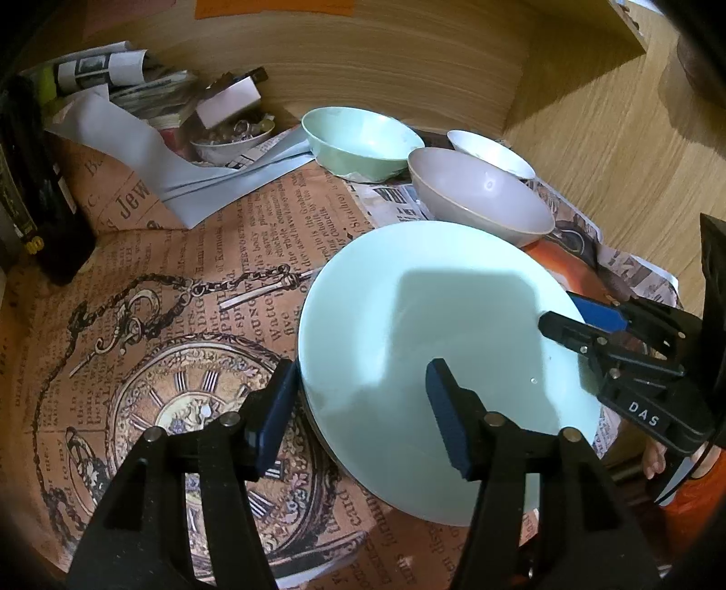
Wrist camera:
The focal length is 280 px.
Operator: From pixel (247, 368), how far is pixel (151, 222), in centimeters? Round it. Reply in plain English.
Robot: The straight-line distance between pixel (247, 368) and pixel (151, 222) is 17cm.
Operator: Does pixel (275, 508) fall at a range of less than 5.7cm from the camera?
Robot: no
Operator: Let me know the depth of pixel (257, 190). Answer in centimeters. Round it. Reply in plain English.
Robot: The z-distance from the camera to pixel (257, 190) is 26cm.
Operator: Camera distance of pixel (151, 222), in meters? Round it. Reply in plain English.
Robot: The distance from the camera to pixel (151, 222) is 0.19m.
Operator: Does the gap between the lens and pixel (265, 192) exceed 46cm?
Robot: no
